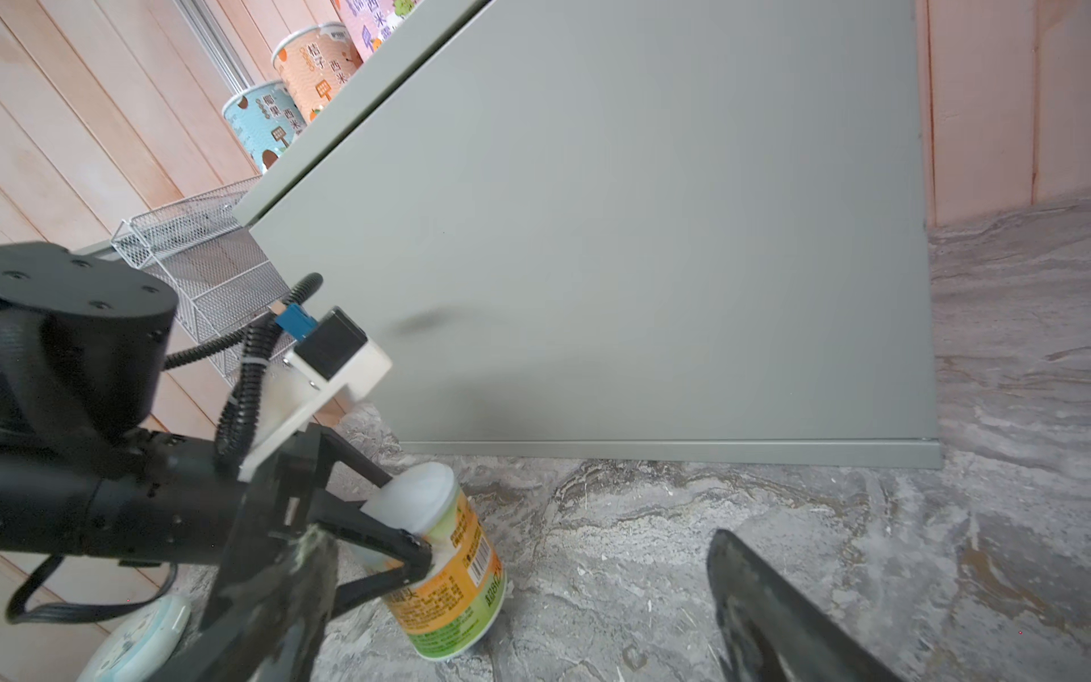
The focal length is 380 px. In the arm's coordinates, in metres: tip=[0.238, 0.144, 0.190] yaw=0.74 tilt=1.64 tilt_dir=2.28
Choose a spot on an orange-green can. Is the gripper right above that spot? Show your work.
Orange-green can: at (455, 578)
Where the gripper would land: below the image
Error right in the image ~ -0.095 m
Error up in the image ~ 0.096 m
Image right, in the arm's axes = (cos(yaw), sin(yaw)) = (cos(0.74), sin(0.74)) = (0.738, 0.674)
Image up, in the arm's axes = (-sin(yaw), cos(yaw)) = (-0.674, 0.738)
Move = error right * image right + error up * image up = -0.095 * (0.738, 0.674) + 0.096 * (-0.674, 0.738) = (-0.135, 0.007) m
New position = tip + move = (0.238, 0.144) + (-0.135, 0.007) = (0.103, 0.151) m
Length of the move = sqrt((-0.135)**2 + 0.007**2) = 0.135 m
Lined up (within 0.02 m)? 0.135 >= 0.02, so no
